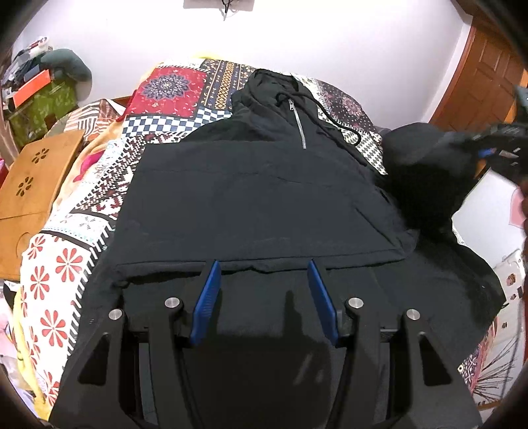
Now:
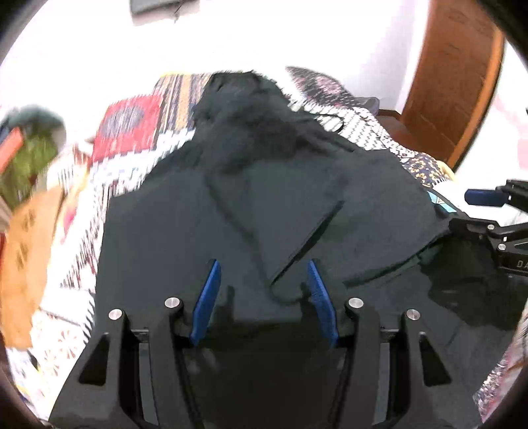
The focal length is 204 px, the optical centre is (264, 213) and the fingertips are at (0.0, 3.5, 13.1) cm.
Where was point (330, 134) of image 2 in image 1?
[349, 145]
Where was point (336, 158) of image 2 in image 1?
[350, 165]
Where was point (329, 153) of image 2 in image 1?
[345, 160]
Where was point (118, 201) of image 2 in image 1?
[154, 149]
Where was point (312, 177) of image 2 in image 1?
[330, 174]
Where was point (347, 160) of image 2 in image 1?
[358, 170]
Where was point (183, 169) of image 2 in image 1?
[222, 139]
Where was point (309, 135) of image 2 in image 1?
[332, 141]
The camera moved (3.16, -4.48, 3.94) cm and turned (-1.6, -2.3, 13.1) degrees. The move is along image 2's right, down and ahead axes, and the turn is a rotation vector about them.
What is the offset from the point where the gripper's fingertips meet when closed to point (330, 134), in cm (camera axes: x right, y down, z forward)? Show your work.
Same point in image 1: (349, 145)
Lens distortion: too large to triangulate
Depth by eye ≈ 31.1 cm
Right of the camera ≈ 11.0 cm
Down from the camera ≈ -13.3 cm
Offset = (right, down, depth) - fingertips = (11.0, -13.3, 31.1) - (0.0, 3.5, 13.1) = (11.0, -16.8, 18.0) cm
Would the fingertips close on that exact spot? no
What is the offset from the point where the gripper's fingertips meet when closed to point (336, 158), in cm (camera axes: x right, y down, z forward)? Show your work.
Same point in image 1: (350, 165)
Lens distortion: too large to triangulate
Depth by eye ≈ 27.9 cm
Right of the camera ≈ 10.5 cm
Down from the camera ≈ -8.2 cm
Offset = (right, down, depth) - fingertips = (10.5, -8.2, 27.9) - (0.0, 3.5, 13.1) = (10.5, -11.7, 14.8) cm
Would the fingertips close on that exact spot? no
